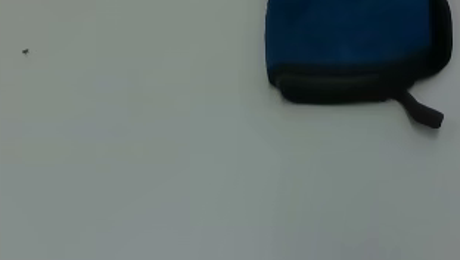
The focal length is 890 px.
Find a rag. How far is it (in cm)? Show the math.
Position in the image: (357, 21)
Edges: (266, 38), (451, 38)
Apparent size = 451 - 266 = 185 px
True size ≈ 11.6 cm
Depth = focal length × true size / apparent size = 890 × 11.6 / 185 = 55.8 cm
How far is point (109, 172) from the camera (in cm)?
54.4
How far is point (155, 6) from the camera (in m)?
0.610
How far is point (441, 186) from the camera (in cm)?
52.6
